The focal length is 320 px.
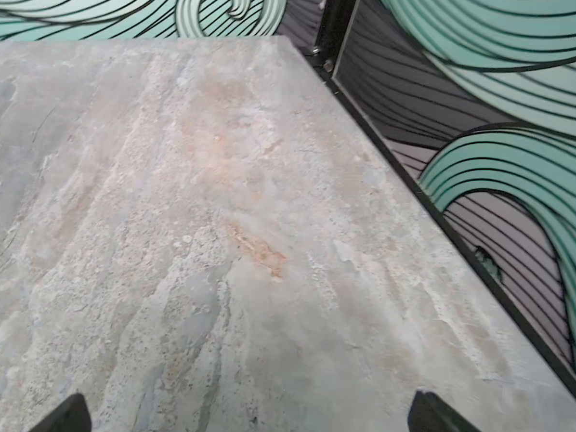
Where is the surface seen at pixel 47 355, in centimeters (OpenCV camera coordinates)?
(-12.4, 6.7, 15.1)

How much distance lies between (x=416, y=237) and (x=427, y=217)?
2.7 cm

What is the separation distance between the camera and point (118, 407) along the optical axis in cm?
14.6

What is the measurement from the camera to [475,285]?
24.5cm

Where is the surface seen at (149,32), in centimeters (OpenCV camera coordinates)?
(-17.0, -21.0, 38.4)

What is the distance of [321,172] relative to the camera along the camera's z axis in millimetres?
287

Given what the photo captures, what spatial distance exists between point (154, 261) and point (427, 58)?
1.082 ft

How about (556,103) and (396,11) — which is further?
(396,11)

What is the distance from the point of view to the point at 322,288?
215mm

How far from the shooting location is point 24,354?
0.149 m

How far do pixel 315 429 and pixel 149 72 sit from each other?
1.099 feet

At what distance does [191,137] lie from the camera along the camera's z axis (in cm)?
28.1

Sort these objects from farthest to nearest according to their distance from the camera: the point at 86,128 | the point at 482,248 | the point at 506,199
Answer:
the point at 482,248 > the point at 506,199 > the point at 86,128

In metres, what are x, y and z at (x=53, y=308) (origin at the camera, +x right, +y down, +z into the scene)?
(-0.131, 0.049, 0.165)

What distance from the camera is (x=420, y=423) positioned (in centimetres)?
8.2

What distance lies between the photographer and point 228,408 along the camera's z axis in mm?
158

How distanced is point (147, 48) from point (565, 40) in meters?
0.371

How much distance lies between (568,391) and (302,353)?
6.33 inches

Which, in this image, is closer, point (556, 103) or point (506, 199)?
point (556, 103)

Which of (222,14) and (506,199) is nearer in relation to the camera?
(506,199)

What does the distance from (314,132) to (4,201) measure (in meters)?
0.259

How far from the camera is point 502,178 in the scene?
0.309 m

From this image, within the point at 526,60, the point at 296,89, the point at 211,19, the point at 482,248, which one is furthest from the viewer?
the point at 211,19
